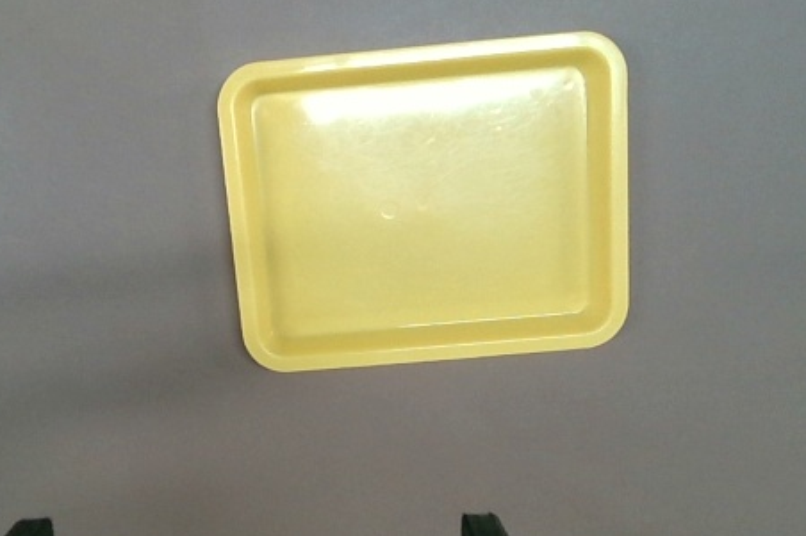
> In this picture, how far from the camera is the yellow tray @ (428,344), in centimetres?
60.3 centimetres
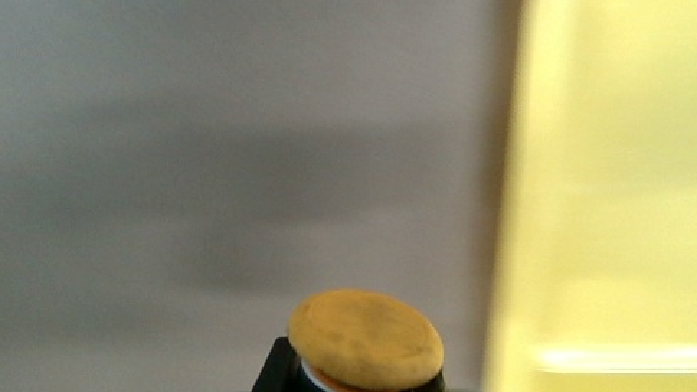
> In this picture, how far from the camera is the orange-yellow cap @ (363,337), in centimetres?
12.7 centimetres
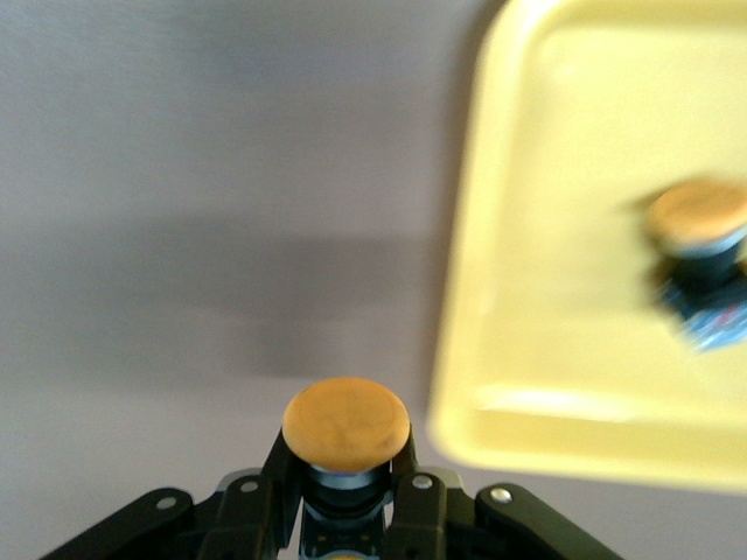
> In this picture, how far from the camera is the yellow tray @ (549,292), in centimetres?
23.9 centimetres
